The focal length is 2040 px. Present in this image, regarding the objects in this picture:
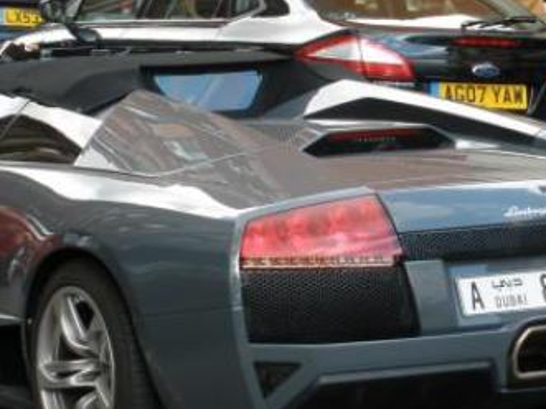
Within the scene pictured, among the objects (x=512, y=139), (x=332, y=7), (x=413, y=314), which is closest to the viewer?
(x=413, y=314)

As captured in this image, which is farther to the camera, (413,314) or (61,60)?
(61,60)

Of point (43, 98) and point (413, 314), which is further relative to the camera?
point (43, 98)

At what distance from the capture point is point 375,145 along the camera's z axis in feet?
19.7

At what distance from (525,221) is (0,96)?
2066 millimetres

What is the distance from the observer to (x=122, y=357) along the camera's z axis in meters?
5.47

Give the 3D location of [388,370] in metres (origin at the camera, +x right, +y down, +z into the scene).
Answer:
(0.29, 0.42, 5.21)

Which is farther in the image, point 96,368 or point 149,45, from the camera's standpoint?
point 149,45

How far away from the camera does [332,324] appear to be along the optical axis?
5188 mm

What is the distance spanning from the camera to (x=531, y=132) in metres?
6.12

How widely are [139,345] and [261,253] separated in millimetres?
486

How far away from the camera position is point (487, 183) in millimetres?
5483

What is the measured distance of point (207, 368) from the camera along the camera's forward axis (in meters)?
5.27

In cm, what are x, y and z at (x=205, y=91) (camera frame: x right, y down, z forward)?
(-22, -37, 671)

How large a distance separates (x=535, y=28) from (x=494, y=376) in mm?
5013

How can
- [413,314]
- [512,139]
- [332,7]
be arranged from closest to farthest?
[413,314] → [512,139] → [332,7]

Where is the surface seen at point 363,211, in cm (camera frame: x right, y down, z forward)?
(23, 2, 525)

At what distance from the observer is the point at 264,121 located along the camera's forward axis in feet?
21.1

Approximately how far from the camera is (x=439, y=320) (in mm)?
5248

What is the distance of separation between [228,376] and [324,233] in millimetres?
443

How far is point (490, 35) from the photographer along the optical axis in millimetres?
9654

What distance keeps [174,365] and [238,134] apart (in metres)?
0.83

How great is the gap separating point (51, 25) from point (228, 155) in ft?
21.6
